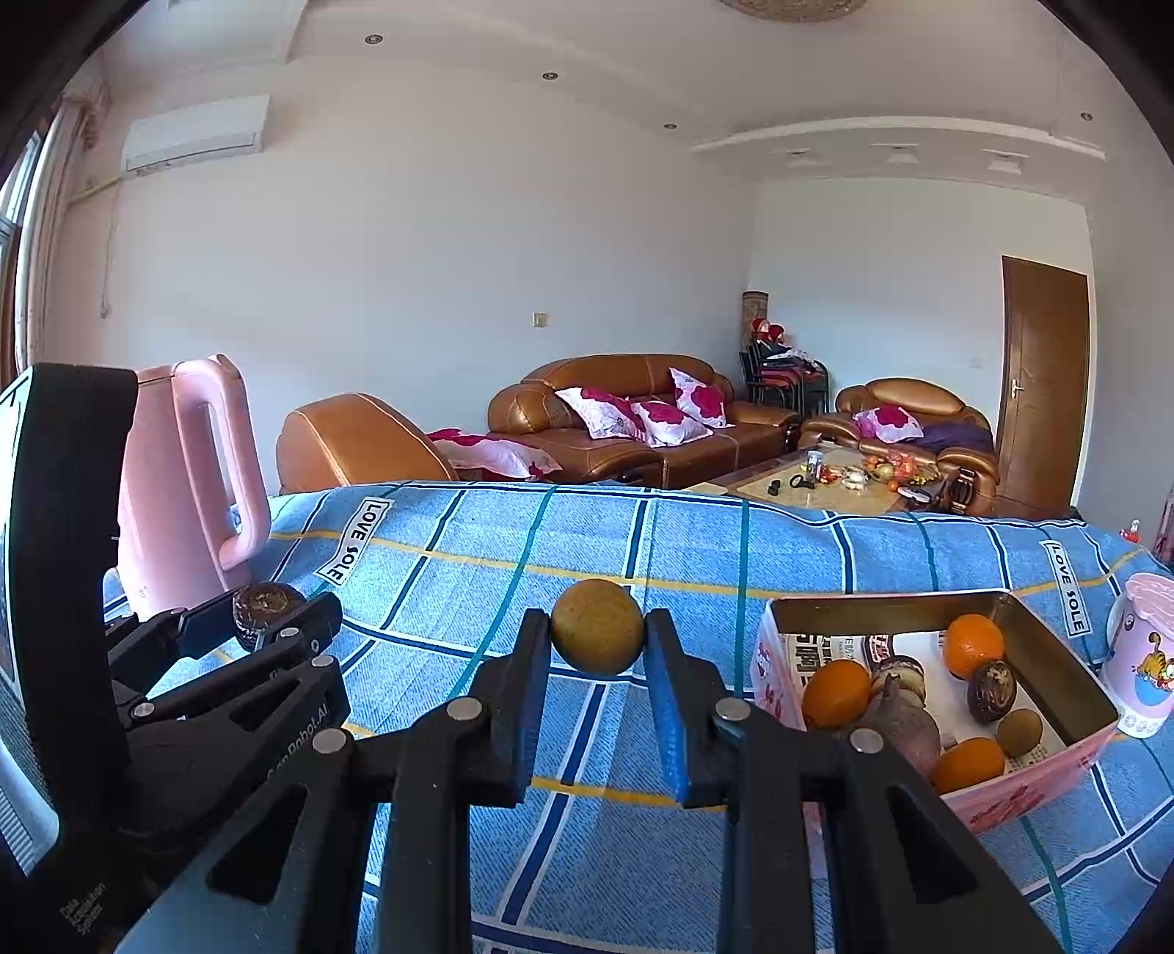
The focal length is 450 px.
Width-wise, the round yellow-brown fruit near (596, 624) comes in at 2.4 cm.
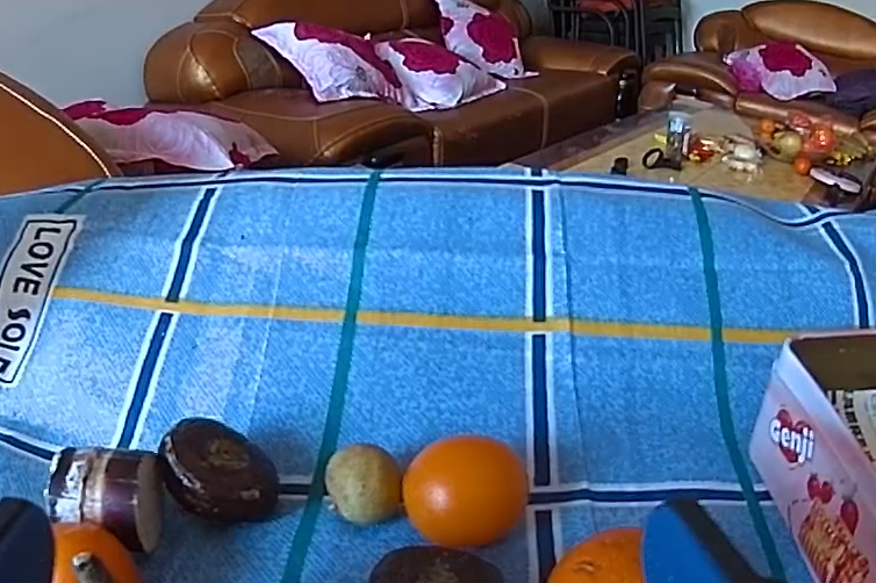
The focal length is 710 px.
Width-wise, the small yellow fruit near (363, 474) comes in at 2.4 cm.
